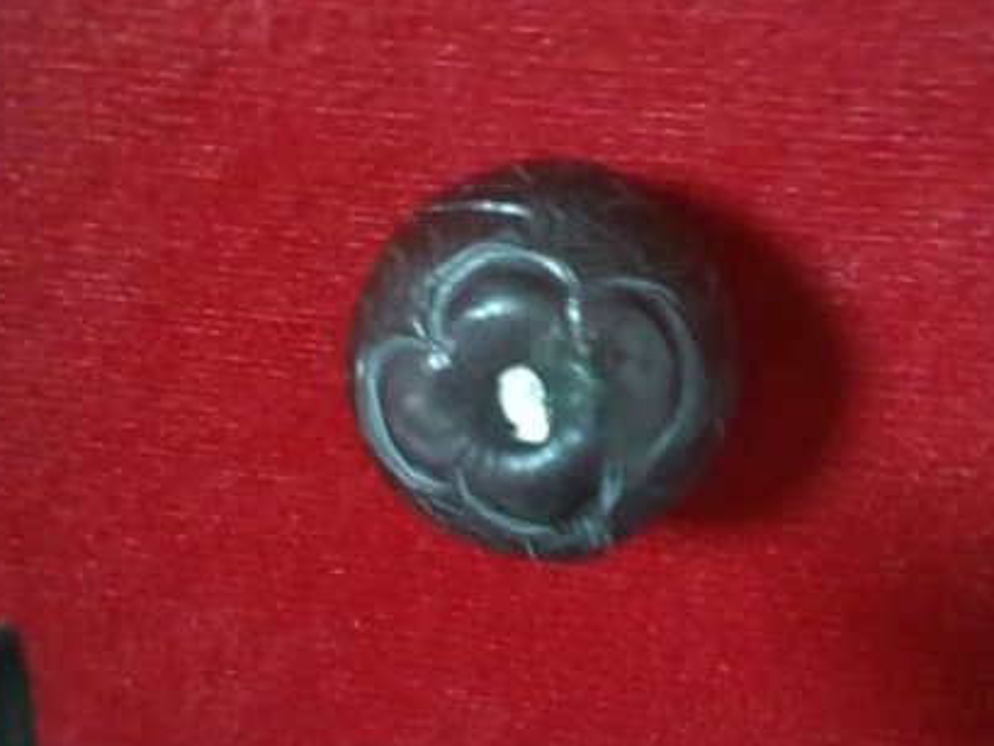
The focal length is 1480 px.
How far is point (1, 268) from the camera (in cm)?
26.7
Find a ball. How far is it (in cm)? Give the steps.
Location: (540, 358)
Opposite edges: (406, 225), (676, 495)
Apparent span = √((676 - 406)² + (495 - 225)²) = 382 px
True span ≈ 5.6 cm
Distance from the camera = focal length · true span / apparent span = 1480 · 5.6 / 382 = 21.7 cm
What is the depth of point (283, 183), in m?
0.26
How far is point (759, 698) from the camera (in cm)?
27.2
